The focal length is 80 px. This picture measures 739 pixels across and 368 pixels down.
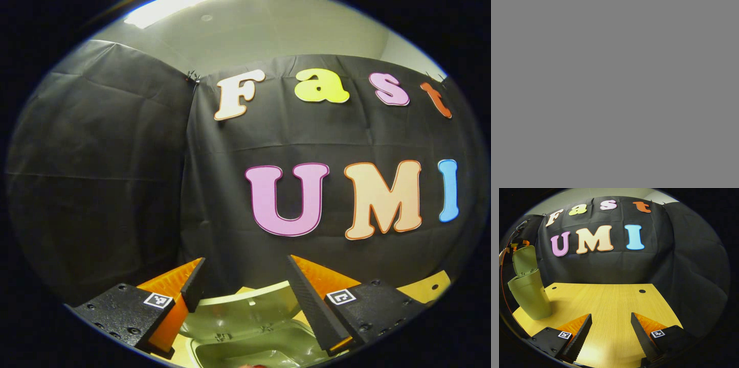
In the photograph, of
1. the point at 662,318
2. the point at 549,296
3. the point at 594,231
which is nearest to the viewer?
the point at 662,318

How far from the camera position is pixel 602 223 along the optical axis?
0.60 metres

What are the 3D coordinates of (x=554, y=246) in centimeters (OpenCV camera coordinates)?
(-66.7, -40.9, 61.7)

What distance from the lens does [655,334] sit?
0.07 meters

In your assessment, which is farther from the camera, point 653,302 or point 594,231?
point 594,231

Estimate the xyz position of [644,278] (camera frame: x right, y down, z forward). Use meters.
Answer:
(0.239, 0.005, 0.766)

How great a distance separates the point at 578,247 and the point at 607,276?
42.0 centimetres

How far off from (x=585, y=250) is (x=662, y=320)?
0.82 m

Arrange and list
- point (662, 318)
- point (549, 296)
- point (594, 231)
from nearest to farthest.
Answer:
point (662, 318)
point (549, 296)
point (594, 231)

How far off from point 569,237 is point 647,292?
91.4 centimetres

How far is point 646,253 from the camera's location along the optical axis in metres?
0.68

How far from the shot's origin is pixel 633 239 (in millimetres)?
642

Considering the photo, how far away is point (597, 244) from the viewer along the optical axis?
656 millimetres

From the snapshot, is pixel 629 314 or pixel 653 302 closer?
pixel 629 314

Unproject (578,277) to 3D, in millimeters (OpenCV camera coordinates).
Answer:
(-406, -10, 754)

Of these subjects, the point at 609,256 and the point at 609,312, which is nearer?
the point at 609,312

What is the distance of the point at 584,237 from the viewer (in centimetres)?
62.9

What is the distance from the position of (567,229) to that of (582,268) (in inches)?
20.39

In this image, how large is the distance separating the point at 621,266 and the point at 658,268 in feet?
1.20

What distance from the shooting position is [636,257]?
0.69 meters

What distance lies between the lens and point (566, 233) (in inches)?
23.22

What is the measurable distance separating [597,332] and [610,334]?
56 millimetres

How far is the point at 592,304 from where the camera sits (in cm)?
44.7
